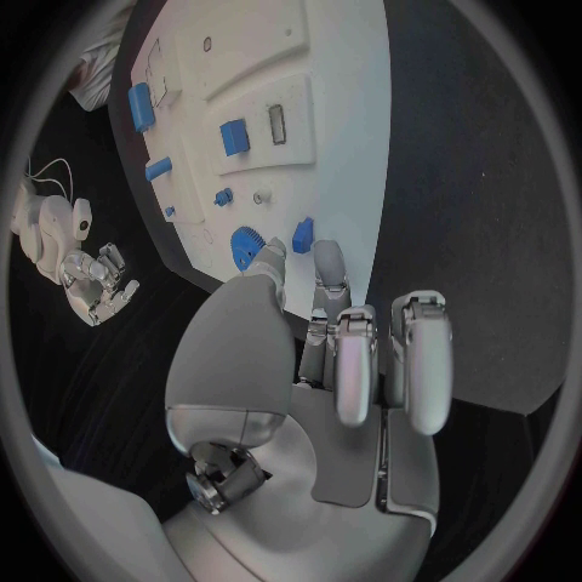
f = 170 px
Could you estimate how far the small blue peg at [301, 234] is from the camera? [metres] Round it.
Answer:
0.14 m.
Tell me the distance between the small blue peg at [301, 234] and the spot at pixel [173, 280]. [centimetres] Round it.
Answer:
110 cm.
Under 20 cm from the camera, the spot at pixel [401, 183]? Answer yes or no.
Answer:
Yes.
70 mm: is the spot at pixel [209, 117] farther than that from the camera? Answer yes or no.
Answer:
Yes.
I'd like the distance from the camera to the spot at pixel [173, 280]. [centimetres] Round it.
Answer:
91 cm.
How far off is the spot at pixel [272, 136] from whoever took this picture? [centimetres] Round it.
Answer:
11 cm.
